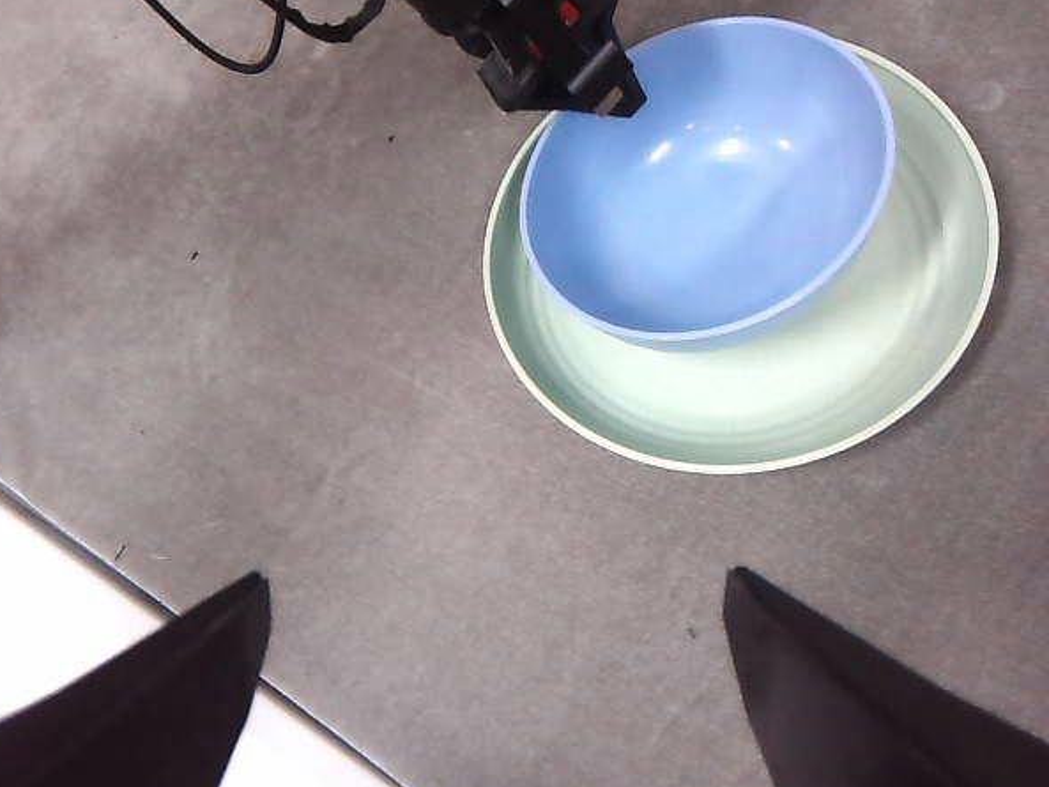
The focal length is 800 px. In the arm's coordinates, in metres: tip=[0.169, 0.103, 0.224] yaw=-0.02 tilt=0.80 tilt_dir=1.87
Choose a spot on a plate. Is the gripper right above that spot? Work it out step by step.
Plate: pixel (910, 336)
Going straight down, the gripper lands at: (659, 675)
Gap right in the image ≈ 0.107 m
Gap up in the image ≈ 0.125 m
Image right, in the arm's axes = (cos(yaw), sin(yaw)) = (cos(-0.02), sin(-0.02)) = (1.000, -0.020)
Image up, in the arm's axes = (-sin(yaw), cos(yaw)) = (0.020, 1.000)
Move = gap right × image right + gap up × image up = 0.107 × (1.000, -0.020) + 0.125 × (0.020, 1.000) = (0.110, 0.123) m
Target = tip + move = (0.169, 0.103) + (0.110, 0.123) = (0.279, 0.226) m
Distance to move = √(0.110² + 0.123²) = 0.165 m
Lined up (within 0.02 m)? 0.165 ≥ 0.02, so no
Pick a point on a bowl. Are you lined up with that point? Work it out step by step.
Bowl: pixel (713, 177)
Going straight down, the gripper lands at: (659, 675)
Gap right in the image ≈ 0.040 m
Gap up in the image ≈ 0.210 m
Image right, in the arm's axes = (cos(yaw), sin(yaw)) = (cos(-0.02), sin(-0.02)) = (1.000, -0.020)
Image up, in the arm's axes = (-sin(yaw), cos(yaw)) = (0.020, 1.000)
Move = gap right × image right + gap up × image up = 0.040 × (1.000, -0.020) + 0.210 × (0.020, 1.000) = (0.044, 0.209) m
Target = tip + move = (0.169, 0.103) + (0.044, 0.209) = (0.213, 0.312) m
Distance to move = √(0.044² + 0.209²) = 0.214 m
Lined up (within 0.02 m)? 0.214 ≥ 0.02, so no
